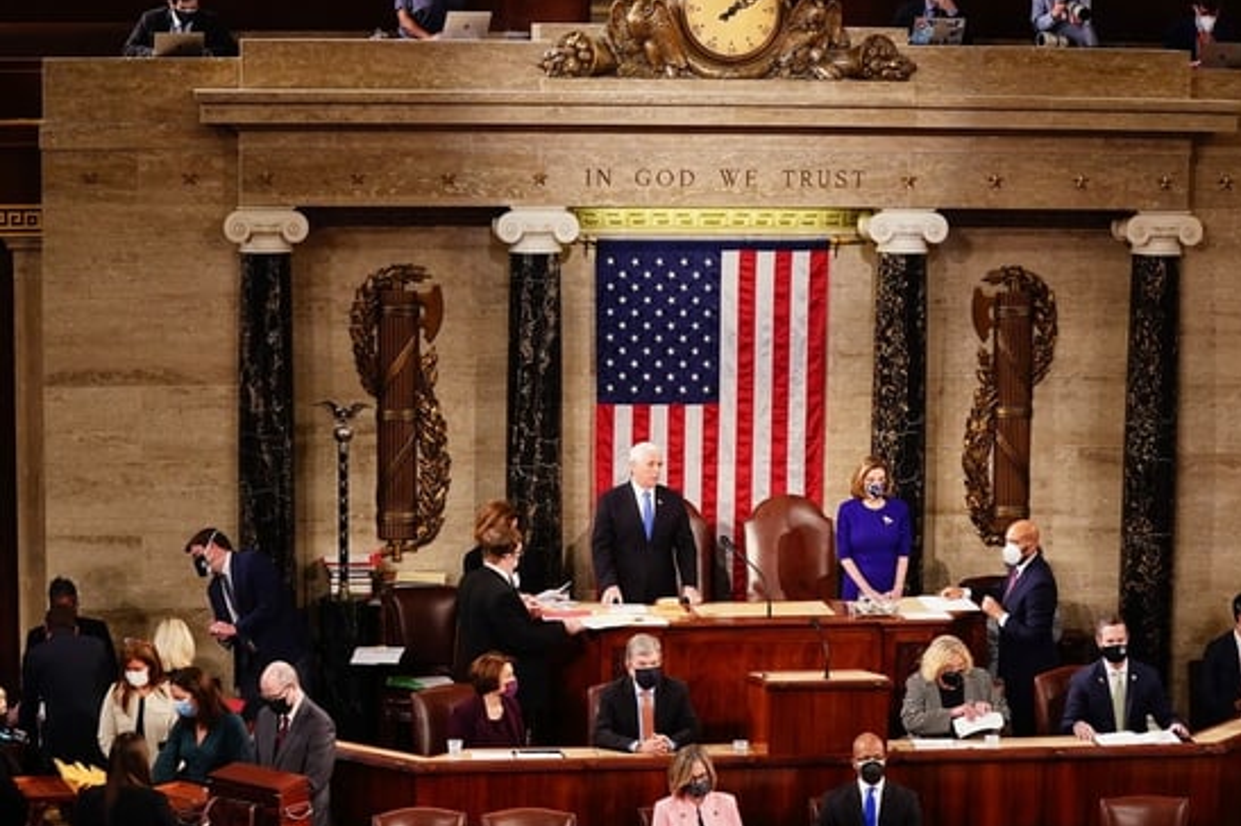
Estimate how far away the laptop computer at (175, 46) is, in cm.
1518.0
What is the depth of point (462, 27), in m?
15.125
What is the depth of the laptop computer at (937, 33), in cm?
1548.4
